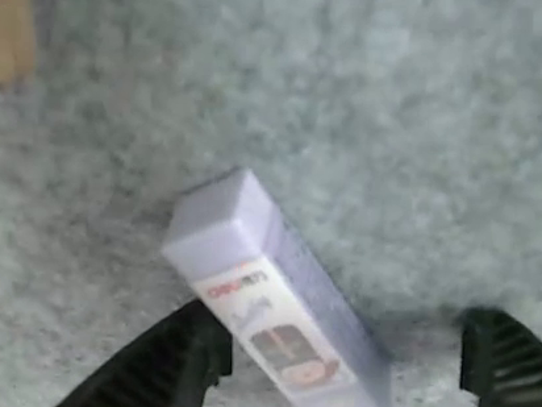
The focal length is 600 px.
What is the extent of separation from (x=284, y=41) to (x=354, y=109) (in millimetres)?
15

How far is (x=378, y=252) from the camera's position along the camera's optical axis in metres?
0.111

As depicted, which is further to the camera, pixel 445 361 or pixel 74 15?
pixel 445 361

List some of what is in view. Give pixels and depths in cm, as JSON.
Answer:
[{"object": "small lavender box", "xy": [274, 303], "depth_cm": 11.0}]

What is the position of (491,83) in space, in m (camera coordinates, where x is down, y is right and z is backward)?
(-0.017, 0.032, -0.089)

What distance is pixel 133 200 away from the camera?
11.5 centimetres

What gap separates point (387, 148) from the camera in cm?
9.8

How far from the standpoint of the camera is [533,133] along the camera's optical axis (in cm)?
9.2

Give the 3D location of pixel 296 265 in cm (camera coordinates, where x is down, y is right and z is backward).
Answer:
(1.2, 0.5, -11.0)

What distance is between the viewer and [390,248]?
0.360ft

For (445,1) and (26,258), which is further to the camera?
(26,258)

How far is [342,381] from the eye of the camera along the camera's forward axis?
121 mm

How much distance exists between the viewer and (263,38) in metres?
0.091

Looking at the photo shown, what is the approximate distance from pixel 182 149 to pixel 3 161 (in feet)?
0.120

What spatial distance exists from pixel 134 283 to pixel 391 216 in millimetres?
58

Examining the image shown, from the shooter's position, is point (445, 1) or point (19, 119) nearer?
point (445, 1)

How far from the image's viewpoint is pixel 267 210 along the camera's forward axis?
10.7cm
